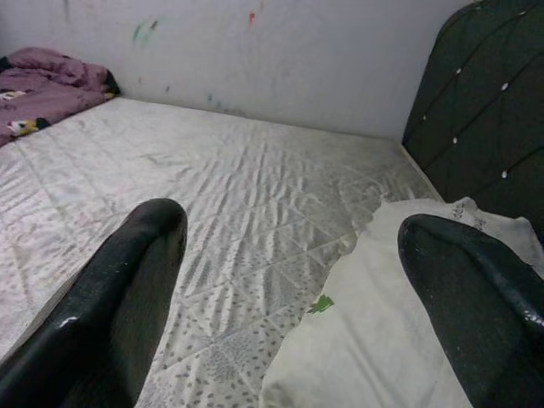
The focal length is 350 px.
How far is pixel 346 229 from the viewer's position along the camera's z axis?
852 millimetres

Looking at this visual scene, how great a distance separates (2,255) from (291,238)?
54.9cm

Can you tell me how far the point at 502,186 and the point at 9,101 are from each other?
1527 millimetres

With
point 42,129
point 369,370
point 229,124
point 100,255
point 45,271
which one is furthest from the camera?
point 229,124

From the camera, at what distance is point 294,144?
1.290 m

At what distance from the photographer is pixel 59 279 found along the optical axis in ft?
1.905

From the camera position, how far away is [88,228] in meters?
0.706

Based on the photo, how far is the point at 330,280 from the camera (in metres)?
0.526

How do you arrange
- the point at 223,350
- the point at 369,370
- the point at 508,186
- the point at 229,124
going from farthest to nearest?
the point at 229,124 > the point at 508,186 > the point at 223,350 > the point at 369,370

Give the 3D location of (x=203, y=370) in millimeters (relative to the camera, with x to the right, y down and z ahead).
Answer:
(-99, 233, 478)

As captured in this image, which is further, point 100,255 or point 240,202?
point 240,202

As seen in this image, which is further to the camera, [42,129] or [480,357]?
[42,129]

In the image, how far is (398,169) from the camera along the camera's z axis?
4.015 ft

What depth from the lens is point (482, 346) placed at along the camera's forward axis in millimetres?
70

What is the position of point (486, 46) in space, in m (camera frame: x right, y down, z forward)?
(0.592, -0.437, 0.962)

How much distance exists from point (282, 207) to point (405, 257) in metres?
0.785

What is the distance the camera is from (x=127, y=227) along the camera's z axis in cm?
8.0

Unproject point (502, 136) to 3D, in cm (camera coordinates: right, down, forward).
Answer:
(55.3, -16.0, 83.3)

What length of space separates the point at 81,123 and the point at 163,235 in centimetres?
129.8

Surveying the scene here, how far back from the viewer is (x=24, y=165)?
893 millimetres

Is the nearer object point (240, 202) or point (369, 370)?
point (369, 370)

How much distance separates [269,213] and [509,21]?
31.24 inches

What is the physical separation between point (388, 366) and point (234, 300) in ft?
0.978
